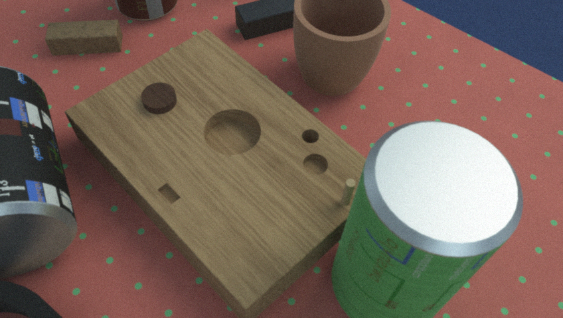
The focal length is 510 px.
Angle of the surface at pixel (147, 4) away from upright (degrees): 0
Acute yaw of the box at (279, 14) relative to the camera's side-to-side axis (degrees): 23
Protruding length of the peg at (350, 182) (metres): 0.022
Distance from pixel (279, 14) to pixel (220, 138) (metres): 0.132
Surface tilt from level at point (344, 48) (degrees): 90
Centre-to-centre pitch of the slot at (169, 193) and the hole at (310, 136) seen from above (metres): 0.097
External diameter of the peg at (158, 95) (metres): 0.023
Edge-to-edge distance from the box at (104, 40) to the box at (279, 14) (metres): 0.094
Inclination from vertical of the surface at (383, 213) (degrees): 45
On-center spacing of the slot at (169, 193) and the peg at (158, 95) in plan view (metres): 0.073
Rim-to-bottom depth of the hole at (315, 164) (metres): 0.007
